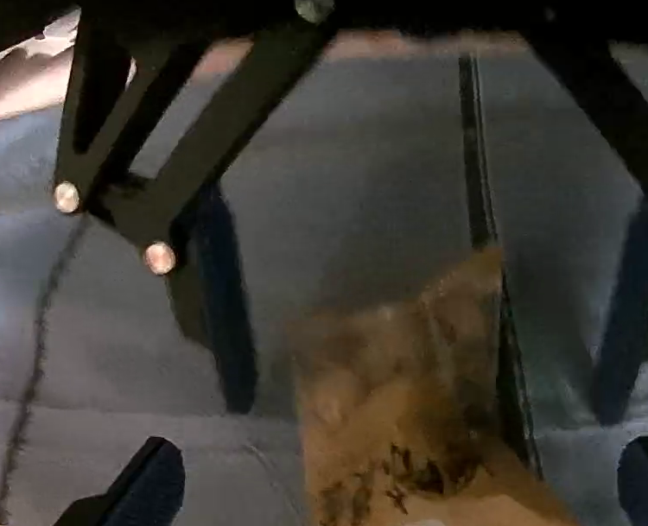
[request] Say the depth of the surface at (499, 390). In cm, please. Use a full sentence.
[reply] The surface at (499, 390) is at a depth of 14.7 centimeters.
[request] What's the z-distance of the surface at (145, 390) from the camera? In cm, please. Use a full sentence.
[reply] Looking through the camera, the surface at (145, 390) is about 17.4 centimeters away.
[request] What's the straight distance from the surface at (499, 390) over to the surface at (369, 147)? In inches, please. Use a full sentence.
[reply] The Euclidean distance from the surface at (499, 390) to the surface at (369, 147) measures 4.8 inches.
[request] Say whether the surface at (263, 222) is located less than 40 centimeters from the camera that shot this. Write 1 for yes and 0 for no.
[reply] 1
